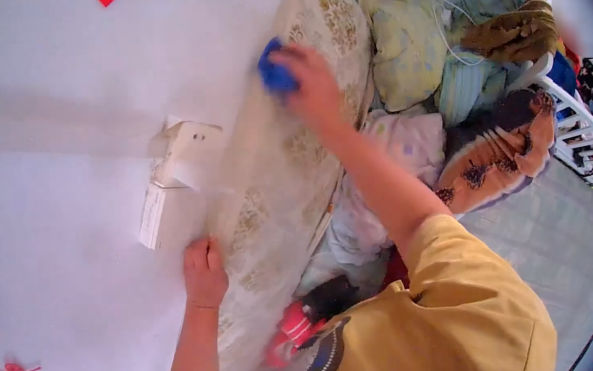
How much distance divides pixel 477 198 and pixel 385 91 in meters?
0.424

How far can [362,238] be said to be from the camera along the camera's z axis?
34.14 inches

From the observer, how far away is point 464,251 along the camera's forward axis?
0.738 feet

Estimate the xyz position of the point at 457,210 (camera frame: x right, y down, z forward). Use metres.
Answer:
(0.441, 0.068, 0.576)

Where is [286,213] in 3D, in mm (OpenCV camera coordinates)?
(-23, 62, 551)

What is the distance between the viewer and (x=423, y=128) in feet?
2.358

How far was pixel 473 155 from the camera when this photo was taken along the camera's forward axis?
54.9 cm

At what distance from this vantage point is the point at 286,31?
0.375 m

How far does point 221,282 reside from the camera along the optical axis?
42.4 centimetres

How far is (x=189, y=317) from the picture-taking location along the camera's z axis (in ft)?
1.253

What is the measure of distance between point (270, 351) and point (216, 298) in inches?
24.73

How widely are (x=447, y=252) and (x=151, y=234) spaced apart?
1.185 ft

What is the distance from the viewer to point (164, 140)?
25.9cm

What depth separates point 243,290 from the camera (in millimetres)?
536

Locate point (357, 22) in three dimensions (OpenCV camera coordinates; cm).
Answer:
(16.4, -40.1, 51.5)
